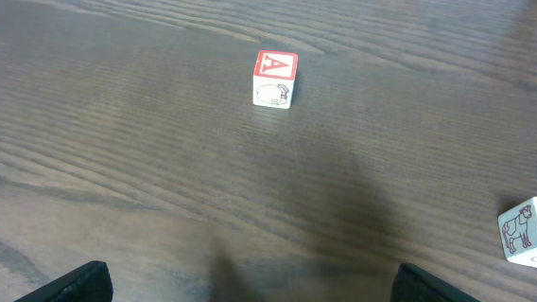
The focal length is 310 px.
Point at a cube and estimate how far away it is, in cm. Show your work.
Location: (525, 221)
Opposite edges: (523, 203), (523, 264)
Span in the image = 264 - 203 = 61 px
Real span: about 3.6 cm
Depth = focal length * real span / span in the image = 310 * 3.6 / 61 = 18.3 cm
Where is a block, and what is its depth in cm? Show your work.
Location: (275, 71)
Opposite edges: (270, 106), (278, 51)
Span in the image = sqrt((278 - 270)^2 + (106 - 51)^2) = 56 px
Real span: about 4.1 cm
Depth = focal length * real span / span in the image = 310 * 4.1 / 56 = 22.7 cm
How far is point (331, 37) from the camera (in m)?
0.290
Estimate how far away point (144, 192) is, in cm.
20.9
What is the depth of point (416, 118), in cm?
24.0
